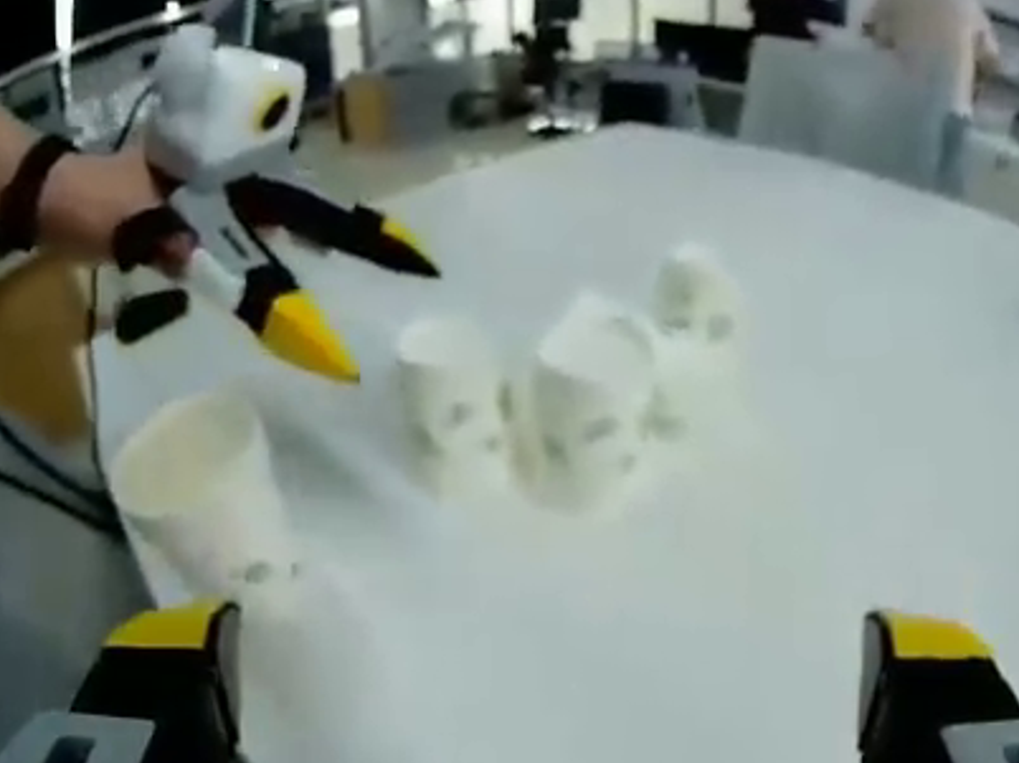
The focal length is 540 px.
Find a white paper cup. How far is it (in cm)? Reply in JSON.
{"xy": [452, 394], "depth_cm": 25.4}
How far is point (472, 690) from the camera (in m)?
0.195
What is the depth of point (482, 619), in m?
0.224
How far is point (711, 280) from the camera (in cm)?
31.8
